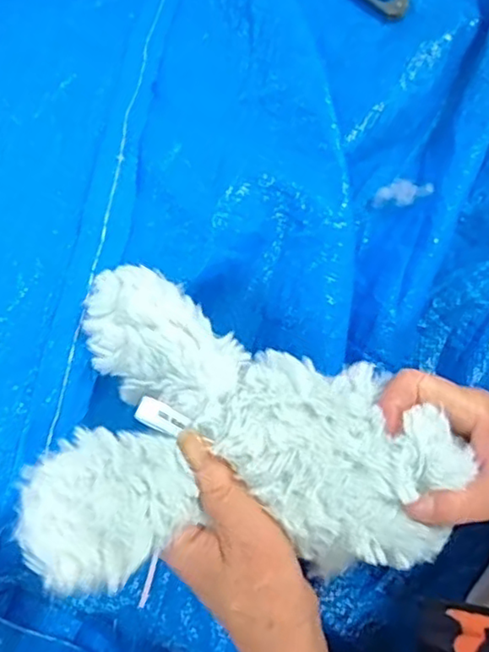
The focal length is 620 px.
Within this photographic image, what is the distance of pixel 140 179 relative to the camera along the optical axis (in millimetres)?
374

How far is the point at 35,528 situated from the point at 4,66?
312 mm

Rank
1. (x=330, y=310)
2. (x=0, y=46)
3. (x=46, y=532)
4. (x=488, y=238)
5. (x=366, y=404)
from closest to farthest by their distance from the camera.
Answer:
(x=46, y=532) → (x=366, y=404) → (x=330, y=310) → (x=0, y=46) → (x=488, y=238)

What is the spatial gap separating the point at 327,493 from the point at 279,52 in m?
0.268

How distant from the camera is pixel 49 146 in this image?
1.274ft

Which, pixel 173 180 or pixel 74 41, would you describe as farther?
pixel 74 41

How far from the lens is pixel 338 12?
16.87 inches

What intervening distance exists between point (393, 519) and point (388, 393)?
6.2 cm

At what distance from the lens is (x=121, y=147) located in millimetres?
383

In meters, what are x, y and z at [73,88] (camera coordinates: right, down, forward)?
(-0.108, -0.151, 0.403)

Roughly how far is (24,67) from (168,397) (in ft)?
0.829

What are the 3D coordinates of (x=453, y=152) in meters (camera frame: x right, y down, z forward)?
(0.133, -0.110, 0.399)

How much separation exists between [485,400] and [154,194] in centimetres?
21.7

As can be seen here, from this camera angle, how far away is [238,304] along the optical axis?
0.386 metres

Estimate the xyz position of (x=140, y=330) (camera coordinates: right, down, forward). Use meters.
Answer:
(-0.051, 0.002, 0.304)

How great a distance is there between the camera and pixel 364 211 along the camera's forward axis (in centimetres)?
42.2

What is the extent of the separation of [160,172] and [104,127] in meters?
0.053

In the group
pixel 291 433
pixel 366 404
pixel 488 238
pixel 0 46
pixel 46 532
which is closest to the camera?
pixel 46 532

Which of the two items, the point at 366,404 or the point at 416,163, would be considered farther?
the point at 416,163

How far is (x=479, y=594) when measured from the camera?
33.4 cm

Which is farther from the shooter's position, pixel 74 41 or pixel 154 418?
pixel 74 41

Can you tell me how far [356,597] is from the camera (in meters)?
0.399

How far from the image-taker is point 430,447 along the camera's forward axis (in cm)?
29.7
